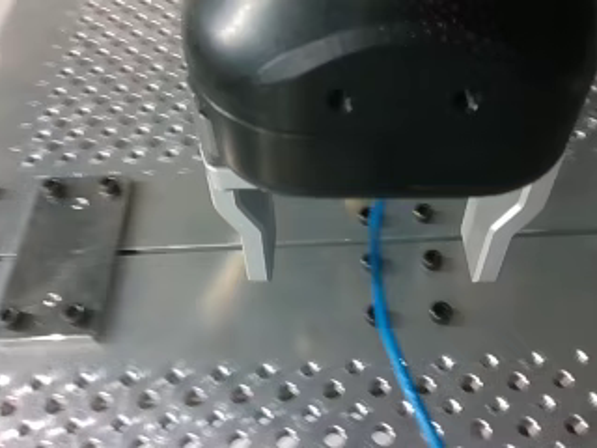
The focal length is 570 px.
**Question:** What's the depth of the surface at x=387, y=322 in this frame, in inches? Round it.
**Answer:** 10

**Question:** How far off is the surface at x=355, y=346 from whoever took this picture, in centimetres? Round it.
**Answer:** 26

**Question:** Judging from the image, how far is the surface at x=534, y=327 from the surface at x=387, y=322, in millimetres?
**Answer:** 68

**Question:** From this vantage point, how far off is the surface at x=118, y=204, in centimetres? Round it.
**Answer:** 31

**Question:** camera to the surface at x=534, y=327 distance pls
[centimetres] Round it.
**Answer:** 26

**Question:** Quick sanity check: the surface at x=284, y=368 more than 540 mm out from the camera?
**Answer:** No.

